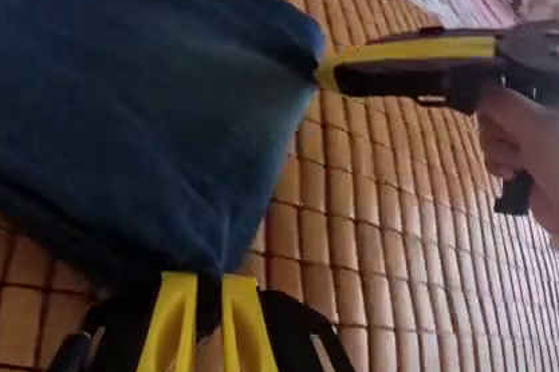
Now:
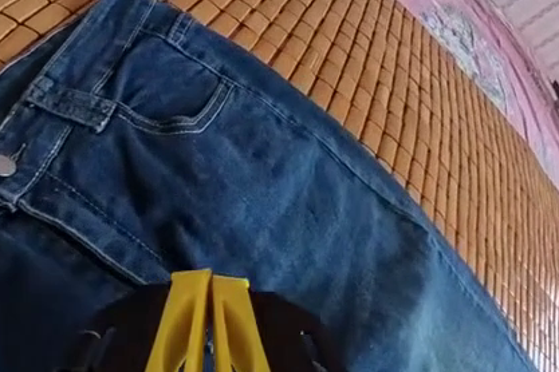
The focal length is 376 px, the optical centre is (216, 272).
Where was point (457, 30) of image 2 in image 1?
out of view
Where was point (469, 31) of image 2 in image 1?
out of view
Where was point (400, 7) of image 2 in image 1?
out of view
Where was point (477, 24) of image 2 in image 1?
out of view
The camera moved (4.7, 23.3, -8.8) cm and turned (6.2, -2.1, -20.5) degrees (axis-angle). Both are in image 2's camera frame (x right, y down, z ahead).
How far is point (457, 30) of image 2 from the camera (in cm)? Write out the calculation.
In image 1: out of view, so can't triangulate
Depth ~ 73.8 cm
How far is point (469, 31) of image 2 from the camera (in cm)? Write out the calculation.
In image 1: out of view, so can't triangulate
Depth ~ 79.2 cm
